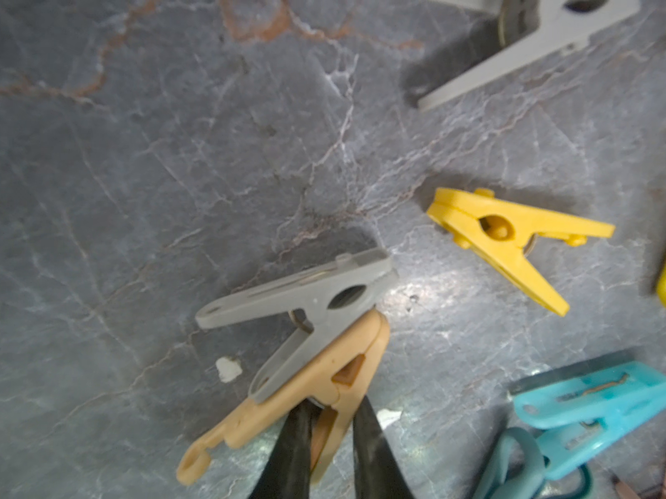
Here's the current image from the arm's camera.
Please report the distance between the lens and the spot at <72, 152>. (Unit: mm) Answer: Roughly 65 millimetres from the viewpoint.
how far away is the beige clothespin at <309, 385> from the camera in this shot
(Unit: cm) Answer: Approximately 7.2 centimetres.
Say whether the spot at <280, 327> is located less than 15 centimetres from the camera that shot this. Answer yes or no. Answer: yes
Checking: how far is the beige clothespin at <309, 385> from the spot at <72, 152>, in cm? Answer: That's roughly 7.9 centimetres.
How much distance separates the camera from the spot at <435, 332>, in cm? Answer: I'd say 9.3 centimetres.
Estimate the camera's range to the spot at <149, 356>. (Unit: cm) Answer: Depth: 8.1 centimetres.
